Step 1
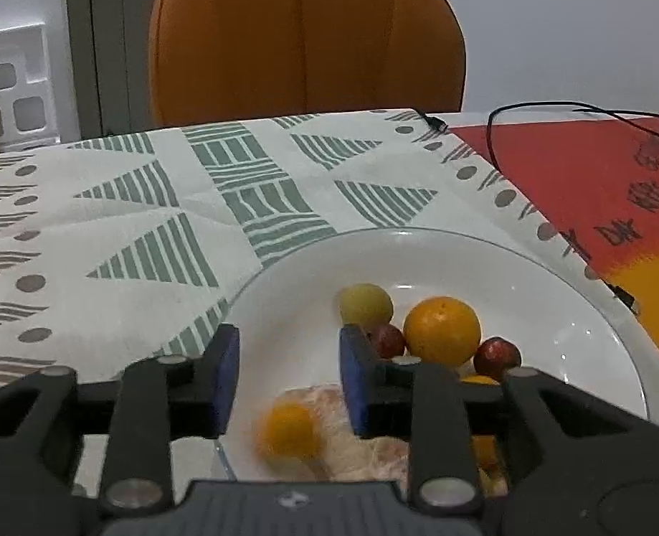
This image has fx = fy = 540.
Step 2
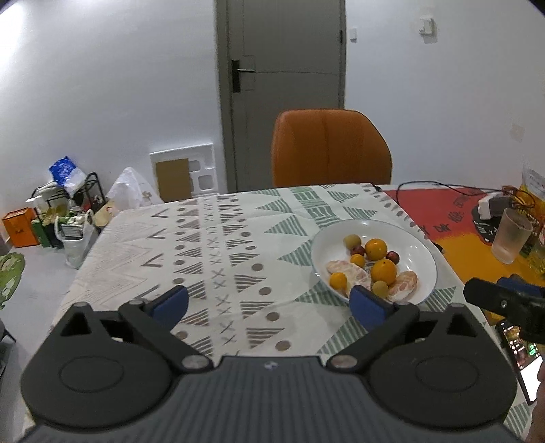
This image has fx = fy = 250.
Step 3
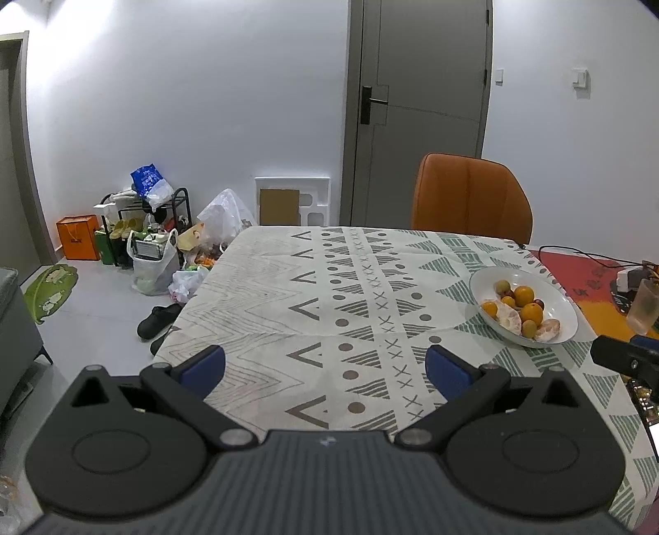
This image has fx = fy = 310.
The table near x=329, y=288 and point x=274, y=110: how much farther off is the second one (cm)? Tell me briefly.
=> Approximately 108.6 centimetres.
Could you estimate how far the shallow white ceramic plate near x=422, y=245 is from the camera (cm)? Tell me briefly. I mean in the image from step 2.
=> It's about 37.0 centimetres away.
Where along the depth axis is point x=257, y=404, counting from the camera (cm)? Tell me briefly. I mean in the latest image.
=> I'd say 29.4 centimetres.
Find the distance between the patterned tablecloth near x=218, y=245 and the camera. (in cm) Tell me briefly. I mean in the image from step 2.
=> 43.8 centimetres or so.
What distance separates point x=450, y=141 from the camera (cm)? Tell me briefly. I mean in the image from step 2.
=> Roughly 81.7 centimetres.
